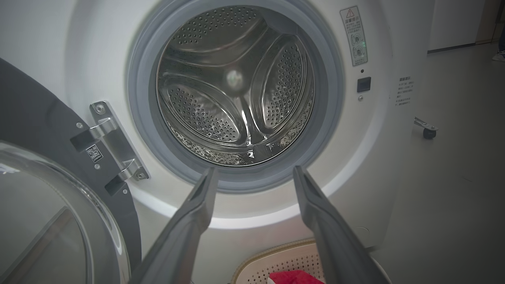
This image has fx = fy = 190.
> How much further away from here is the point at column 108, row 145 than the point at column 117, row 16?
~2.5 inches.
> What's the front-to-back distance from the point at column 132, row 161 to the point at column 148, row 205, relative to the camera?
~1.8 inches.
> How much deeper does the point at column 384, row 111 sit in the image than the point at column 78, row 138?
~3.3 inches.
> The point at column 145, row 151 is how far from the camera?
~11.6 inches.
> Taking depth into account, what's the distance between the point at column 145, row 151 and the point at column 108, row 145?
~1.9 inches.
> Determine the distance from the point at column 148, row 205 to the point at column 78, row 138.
~6.6 inches.
